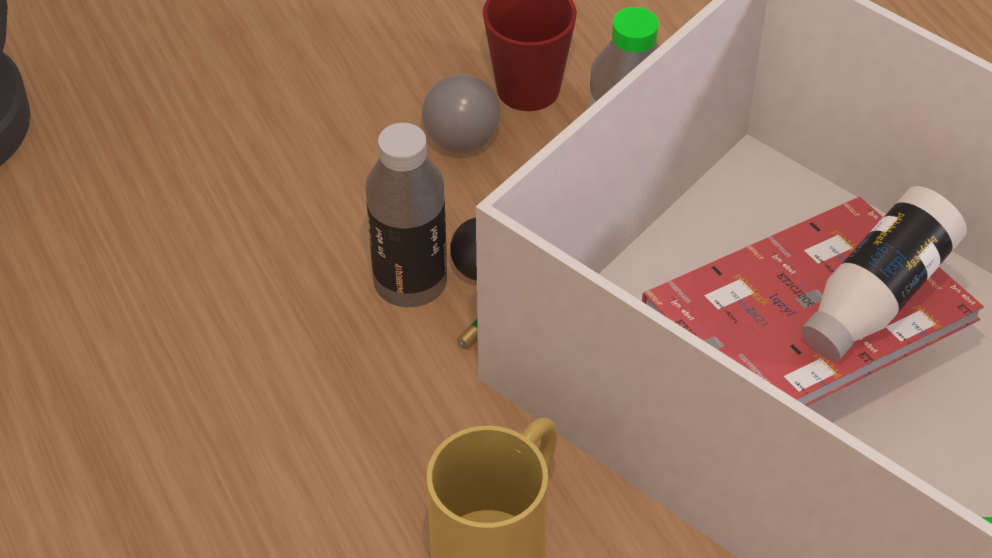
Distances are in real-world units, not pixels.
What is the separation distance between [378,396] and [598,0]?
41.3 centimetres

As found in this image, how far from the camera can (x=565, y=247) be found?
3.908 ft

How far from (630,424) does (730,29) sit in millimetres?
286

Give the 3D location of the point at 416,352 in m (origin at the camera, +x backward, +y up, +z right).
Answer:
(-1.219, -0.049, -0.052)

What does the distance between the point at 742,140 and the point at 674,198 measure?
0.269 ft

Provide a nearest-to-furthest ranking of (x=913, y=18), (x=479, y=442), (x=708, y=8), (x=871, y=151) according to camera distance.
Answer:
1. (x=479, y=442)
2. (x=708, y=8)
3. (x=871, y=151)
4. (x=913, y=18)

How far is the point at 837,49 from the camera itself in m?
1.226

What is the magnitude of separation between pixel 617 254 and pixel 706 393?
9.94 inches

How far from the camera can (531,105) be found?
135.6cm

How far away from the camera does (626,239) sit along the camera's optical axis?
4.150 feet

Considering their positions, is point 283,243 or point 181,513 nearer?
point 181,513

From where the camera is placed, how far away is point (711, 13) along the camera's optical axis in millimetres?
1181

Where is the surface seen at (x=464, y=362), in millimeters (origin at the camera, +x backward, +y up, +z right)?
(-1214, -55, -21)

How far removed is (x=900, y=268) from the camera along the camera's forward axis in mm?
1115

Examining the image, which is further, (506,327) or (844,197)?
(844,197)

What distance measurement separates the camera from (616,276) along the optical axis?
125.7 cm

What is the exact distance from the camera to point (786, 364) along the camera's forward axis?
112.6 cm
